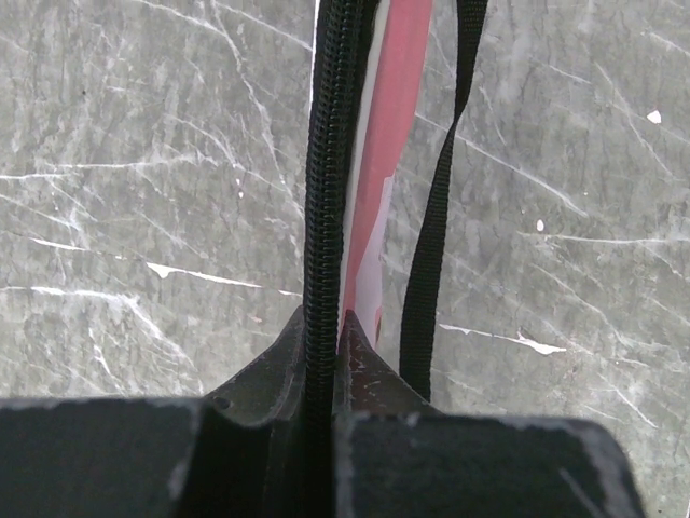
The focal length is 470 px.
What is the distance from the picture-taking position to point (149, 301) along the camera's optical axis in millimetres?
385

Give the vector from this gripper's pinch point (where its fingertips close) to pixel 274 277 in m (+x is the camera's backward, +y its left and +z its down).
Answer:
(-0.217, 0.051, -0.004)

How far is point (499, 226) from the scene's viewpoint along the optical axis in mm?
337

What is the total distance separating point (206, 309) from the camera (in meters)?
0.376

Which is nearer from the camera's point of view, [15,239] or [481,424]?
[481,424]

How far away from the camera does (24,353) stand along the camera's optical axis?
1.330ft

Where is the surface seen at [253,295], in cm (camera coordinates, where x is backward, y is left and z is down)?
(-36.9, 7.2, 2.9)

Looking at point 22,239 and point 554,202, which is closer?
point 554,202

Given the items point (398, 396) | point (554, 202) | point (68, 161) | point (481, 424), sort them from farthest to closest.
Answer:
point (68, 161) > point (554, 202) > point (398, 396) > point (481, 424)

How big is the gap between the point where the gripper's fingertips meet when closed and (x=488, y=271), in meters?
0.219

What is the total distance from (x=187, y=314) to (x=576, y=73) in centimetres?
34.6

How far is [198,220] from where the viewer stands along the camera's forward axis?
377 millimetres

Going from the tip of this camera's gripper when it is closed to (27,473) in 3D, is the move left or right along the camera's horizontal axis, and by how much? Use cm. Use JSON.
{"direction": "left", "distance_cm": 1.7}

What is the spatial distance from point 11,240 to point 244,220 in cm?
21.7

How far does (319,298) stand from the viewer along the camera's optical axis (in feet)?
0.337

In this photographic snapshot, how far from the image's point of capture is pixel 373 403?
0.252 feet

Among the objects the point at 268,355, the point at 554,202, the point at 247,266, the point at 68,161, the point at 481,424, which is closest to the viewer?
the point at 481,424

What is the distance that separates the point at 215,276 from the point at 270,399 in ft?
1.021

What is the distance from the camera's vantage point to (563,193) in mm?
330

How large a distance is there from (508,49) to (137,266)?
0.335 metres

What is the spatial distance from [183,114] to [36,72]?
0.479 ft

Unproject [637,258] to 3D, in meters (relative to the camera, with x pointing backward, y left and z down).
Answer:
(-0.321, -0.205, 0.000)

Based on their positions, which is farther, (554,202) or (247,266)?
(247,266)

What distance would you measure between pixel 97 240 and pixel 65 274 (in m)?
0.043

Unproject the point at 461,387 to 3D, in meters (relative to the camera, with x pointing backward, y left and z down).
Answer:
(-0.342, -0.086, 0.095)

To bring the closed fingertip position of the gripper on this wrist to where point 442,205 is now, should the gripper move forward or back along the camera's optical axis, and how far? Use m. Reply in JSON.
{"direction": "forward", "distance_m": 0.195}

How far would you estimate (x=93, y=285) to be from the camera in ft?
1.292
